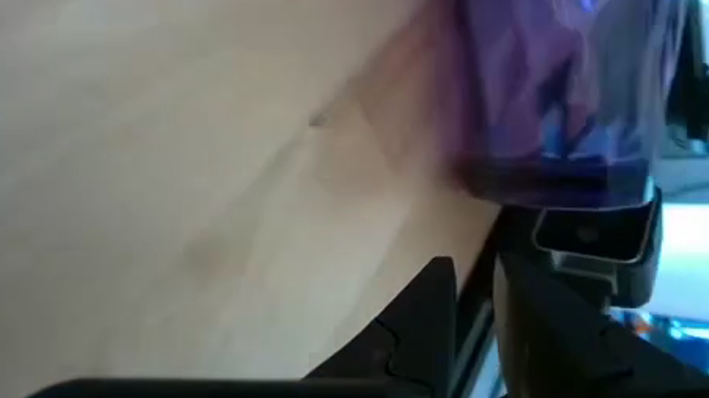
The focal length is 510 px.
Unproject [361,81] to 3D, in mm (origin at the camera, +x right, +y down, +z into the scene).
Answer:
(2, -34, 145)

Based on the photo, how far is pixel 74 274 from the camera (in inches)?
3.63

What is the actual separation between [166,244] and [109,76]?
3.3 centimetres

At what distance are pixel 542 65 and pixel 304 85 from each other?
0.277 feet

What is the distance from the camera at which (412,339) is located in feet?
0.221

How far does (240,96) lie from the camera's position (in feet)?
0.378

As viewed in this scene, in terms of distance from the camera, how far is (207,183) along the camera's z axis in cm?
11.0

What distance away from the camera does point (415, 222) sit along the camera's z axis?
6.54 inches

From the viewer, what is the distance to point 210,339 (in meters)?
0.112

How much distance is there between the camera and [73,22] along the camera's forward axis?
0.091 m

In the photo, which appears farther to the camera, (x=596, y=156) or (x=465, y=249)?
(x=465, y=249)

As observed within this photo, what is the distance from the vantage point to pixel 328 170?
136 mm

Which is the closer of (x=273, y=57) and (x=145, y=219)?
(x=145, y=219)

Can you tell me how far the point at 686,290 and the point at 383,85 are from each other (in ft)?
8.255

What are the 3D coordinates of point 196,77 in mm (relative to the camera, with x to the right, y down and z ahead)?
(-32, -25, 107)

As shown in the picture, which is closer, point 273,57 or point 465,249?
point 273,57

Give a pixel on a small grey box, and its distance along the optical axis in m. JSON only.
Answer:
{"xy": [593, 233], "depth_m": 0.195}
